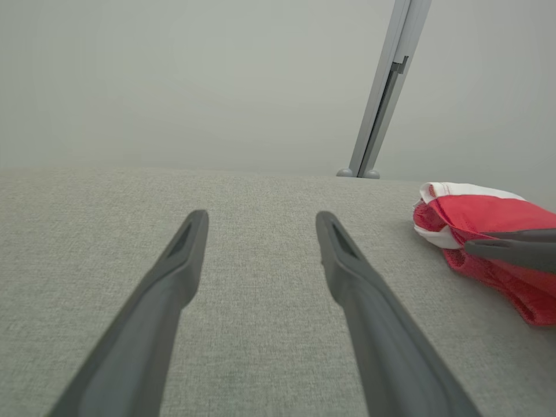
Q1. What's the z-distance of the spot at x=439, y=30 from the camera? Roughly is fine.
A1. 21in, roughly.

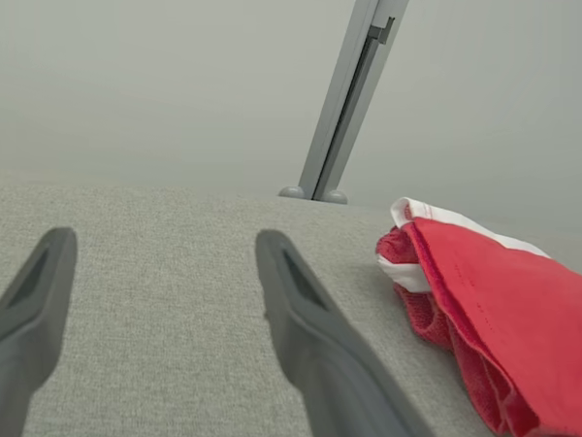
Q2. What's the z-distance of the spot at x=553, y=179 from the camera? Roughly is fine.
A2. 34in, roughly.

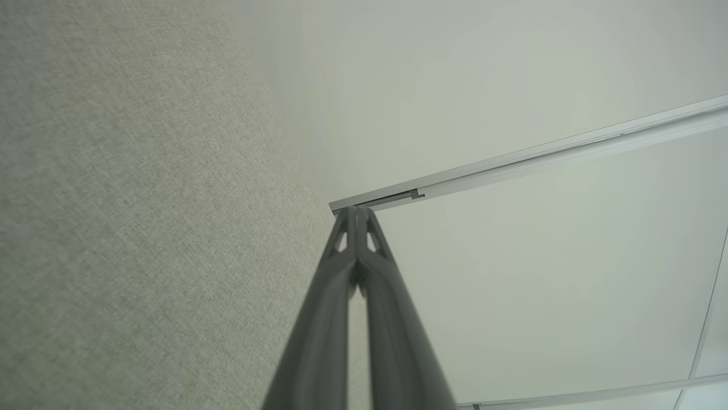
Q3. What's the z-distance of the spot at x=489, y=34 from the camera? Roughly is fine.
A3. 22in, roughly.

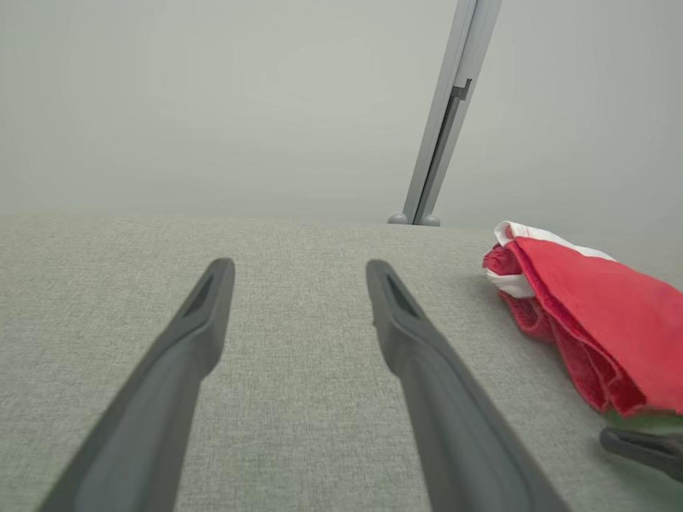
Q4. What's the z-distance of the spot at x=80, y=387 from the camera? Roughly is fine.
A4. 7in, roughly.

